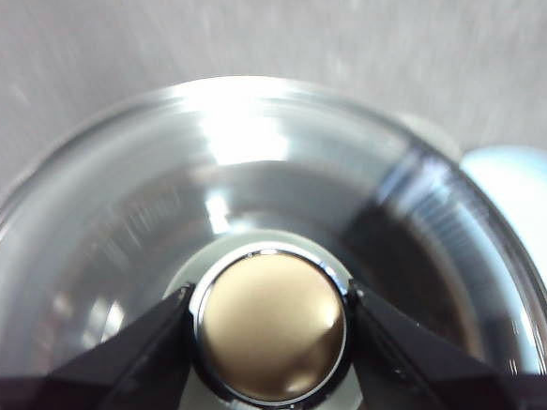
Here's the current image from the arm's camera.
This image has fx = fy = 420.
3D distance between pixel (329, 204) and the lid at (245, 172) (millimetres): 43
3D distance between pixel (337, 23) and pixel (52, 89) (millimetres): 281
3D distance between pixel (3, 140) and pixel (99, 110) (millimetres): 82
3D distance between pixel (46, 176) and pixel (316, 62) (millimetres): 303
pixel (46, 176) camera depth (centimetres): 18.3
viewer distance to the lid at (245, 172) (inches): 8.0
